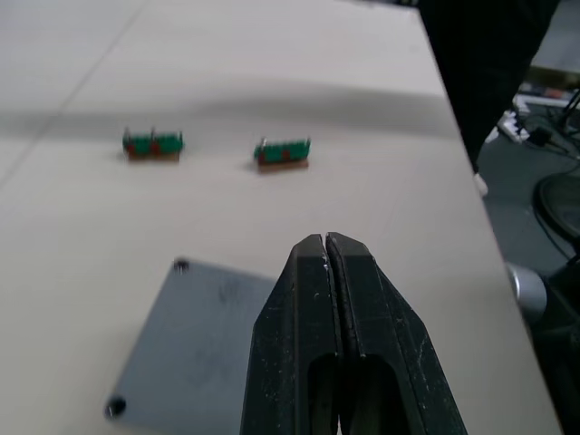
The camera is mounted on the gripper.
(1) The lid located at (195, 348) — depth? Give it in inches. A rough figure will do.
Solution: 6
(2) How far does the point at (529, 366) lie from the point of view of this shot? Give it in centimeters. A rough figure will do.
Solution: 22
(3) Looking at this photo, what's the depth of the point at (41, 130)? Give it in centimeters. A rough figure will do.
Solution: 31
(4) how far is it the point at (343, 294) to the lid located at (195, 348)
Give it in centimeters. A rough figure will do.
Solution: 10
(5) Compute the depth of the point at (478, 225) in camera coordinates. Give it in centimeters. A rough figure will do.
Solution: 29
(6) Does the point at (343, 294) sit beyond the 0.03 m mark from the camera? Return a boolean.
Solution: true
